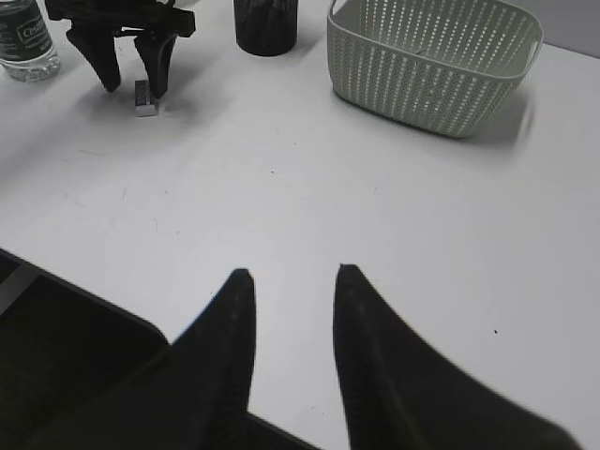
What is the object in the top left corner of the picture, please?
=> A clear jar or glass
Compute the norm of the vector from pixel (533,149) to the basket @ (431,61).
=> 15.6 cm
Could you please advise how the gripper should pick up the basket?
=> Grasp it gently by the rim
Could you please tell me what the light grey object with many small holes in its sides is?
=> It is an open plastic basket.
